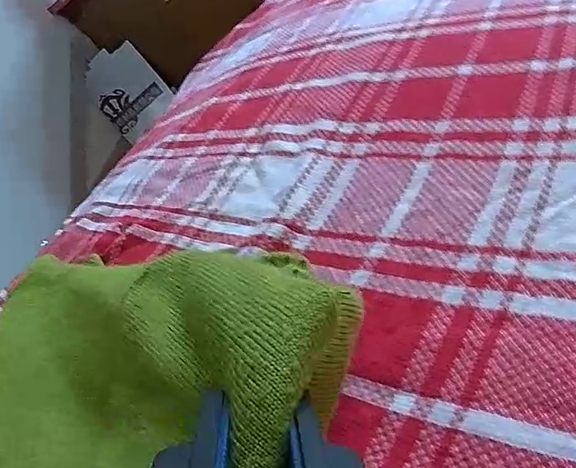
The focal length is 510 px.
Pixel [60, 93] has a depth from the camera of 170 centimeters.
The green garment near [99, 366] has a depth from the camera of 16 centimeters.
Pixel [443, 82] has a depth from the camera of 23 centimeters.
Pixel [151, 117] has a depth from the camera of 175 centimeters.
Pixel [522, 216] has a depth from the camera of 16 centimeters.
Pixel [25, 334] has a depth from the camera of 21 centimeters.
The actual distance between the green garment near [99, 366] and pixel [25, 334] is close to 7 centimeters.
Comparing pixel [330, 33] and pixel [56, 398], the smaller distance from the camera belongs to pixel [56, 398].
